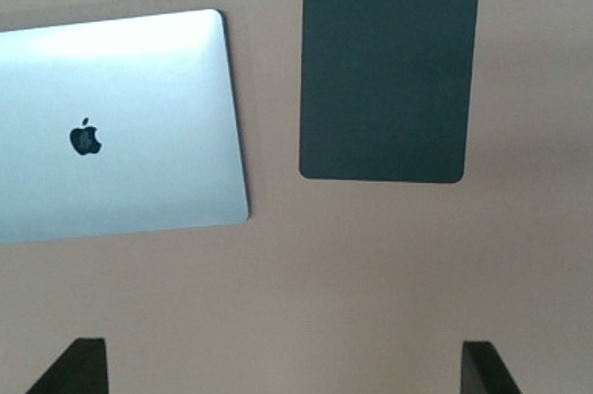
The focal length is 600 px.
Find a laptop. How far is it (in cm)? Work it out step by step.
Pixel: (90, 129)
Edges: (68, 25), (91, 235)
Apparent size = √((91 - 68)² + (235 - 25)²) = 211 px
True size ≈ 21.2 cm
Depth = focal length · true size / apparent size = 600 · 21.2 / 211 = 60.3 cm
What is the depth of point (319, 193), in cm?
61.1
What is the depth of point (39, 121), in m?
0.59
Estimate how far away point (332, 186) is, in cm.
61.0
